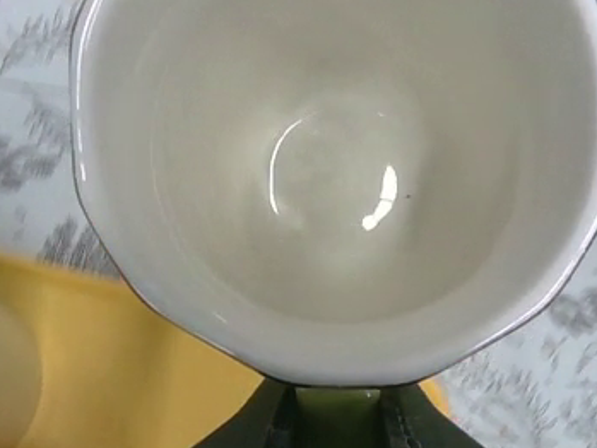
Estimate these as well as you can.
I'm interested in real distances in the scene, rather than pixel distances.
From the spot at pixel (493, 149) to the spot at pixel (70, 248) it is 0.219 m.
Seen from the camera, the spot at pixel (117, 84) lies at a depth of 0.107 m.
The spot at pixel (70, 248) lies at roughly 0.292 m from the camera.
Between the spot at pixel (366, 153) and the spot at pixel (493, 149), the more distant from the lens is the spot at pixel (366, 153).
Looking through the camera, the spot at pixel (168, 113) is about 0.117 m away.
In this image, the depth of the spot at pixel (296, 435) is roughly 0.104 m.
